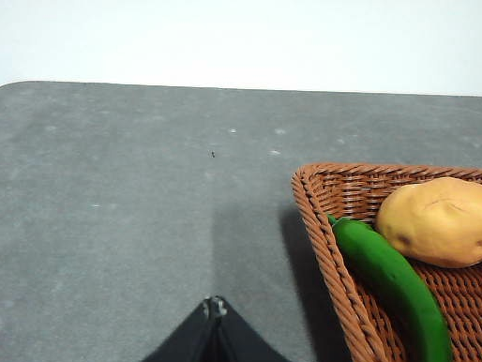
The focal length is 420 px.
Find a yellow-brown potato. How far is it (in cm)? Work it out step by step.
Location: (445, 222)
Endpoints: (441, 177), (441, 265)
Size in pixels = 265 - 177 = 88 px
Physical size ~ 6.5 cm
Distance = focal length * physical size / size in pixels = 420 * 6.5 / 88 = 31.0 cm
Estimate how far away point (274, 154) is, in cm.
52.5
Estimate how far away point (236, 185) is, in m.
0.45
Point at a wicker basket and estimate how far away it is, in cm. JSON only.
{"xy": [471, 294], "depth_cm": 30.3}
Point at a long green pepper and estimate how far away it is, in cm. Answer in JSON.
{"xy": [404, 294], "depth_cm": 26.4}
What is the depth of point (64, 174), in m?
0.45
